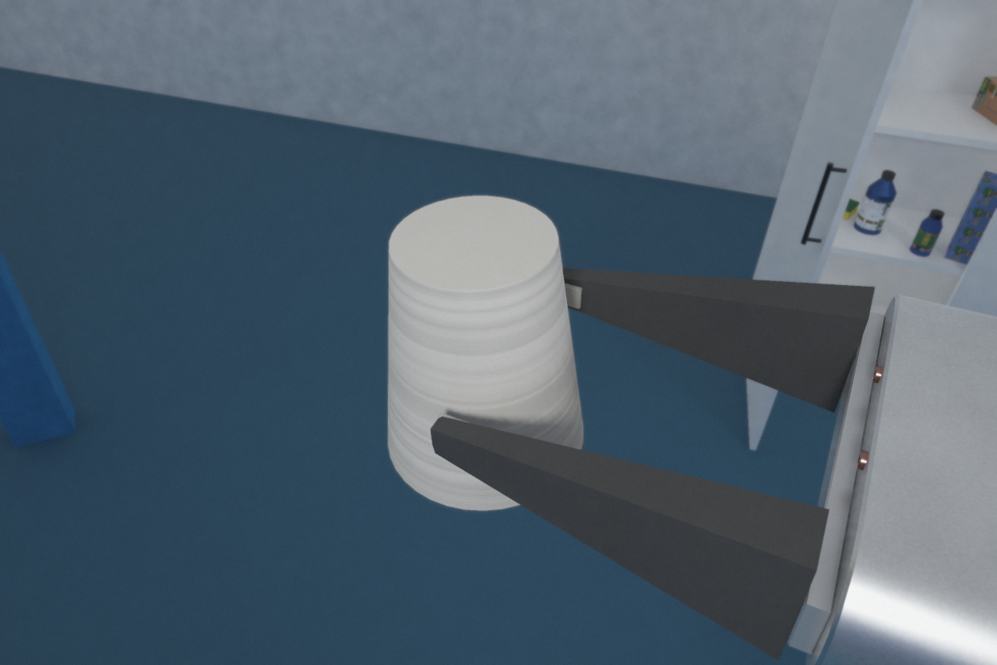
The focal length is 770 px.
Input: 0.08 metres: is the surface at 945,437 farther than that from the camera?
A. No
B. Yes
Output: B
Input: The cup at 477,338 — depth?
A. 0.2 metres
B. 0.1 metres
Output: A
Input: Give me the range from the camera to the surface at 396,124.
A. 4.6 metres
B. 3.0 metres
Output: B
Input: Camera-to-surface at 610,590 range?
A. 0.5 metres
B. 0.3 metres
C. 1.5 metres
D. 0.9 metres
Output: C
Input: By what amount is the surface at 639,414 deeper than the surface at 324,607?
A. 0.7 metres
B. 0.4 metres
C. 1.1 metres
D. 1.7 metres
Output: B
Input: How much is the distance from the surface at 945,437 to the surface at 639,414?
A. 1.1 metres
B. 0.8 metres
C. 0.5 metres
D. 1.7 metres
Output: D
